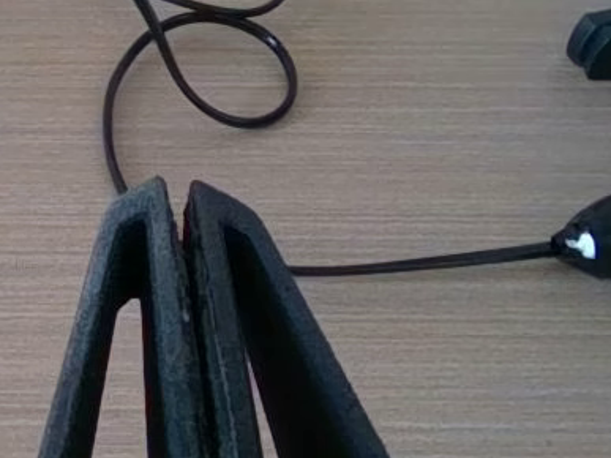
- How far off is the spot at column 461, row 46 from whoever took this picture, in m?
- 0.450m
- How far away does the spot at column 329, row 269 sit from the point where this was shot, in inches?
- 14.3in
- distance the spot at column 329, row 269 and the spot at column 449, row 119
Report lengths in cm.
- 9.5cm
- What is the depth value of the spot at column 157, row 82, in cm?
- 40.6cm
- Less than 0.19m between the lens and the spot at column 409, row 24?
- No
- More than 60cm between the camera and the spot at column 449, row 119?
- No
